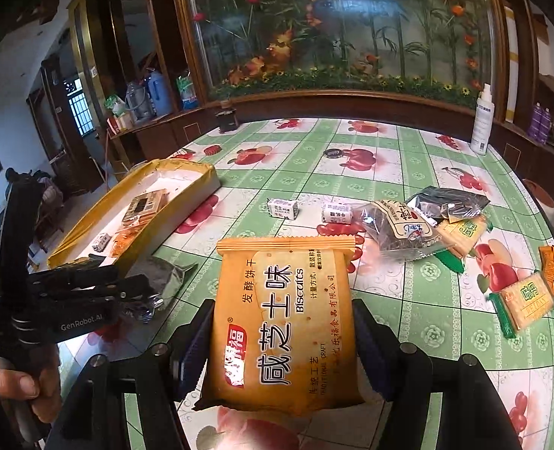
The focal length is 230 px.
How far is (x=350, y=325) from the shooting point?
0.096 metres

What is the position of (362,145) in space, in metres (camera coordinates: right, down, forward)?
(0.165, -0.158, 0.415)

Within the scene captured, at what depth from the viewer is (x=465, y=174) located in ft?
1.000

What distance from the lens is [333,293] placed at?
4.26 inches

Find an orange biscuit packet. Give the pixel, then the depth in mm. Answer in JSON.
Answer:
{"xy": [283, 322], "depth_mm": 99}

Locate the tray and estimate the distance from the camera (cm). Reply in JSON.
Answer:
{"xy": [185, 167], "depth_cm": 38.3}

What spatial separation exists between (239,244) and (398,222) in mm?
138

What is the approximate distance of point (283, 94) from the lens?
44.28 inches

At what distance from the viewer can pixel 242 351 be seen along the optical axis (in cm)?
9.0

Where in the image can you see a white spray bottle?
(481, 121)

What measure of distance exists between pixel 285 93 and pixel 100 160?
333.7cm

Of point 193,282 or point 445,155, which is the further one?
point 445,155

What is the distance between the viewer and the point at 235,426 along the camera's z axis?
0.375 feet

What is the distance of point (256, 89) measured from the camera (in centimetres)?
120.0

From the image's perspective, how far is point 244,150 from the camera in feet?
1.558

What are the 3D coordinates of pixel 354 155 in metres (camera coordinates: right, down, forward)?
(0.136, -0.125, 0.384)

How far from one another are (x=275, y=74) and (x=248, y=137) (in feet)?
2.873

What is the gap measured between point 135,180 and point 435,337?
50.8 cm

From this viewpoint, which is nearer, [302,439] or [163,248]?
[302,439]

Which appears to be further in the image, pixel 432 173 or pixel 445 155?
pixel 445 155

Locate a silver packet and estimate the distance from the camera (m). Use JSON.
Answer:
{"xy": [445, 203], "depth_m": 0.202}
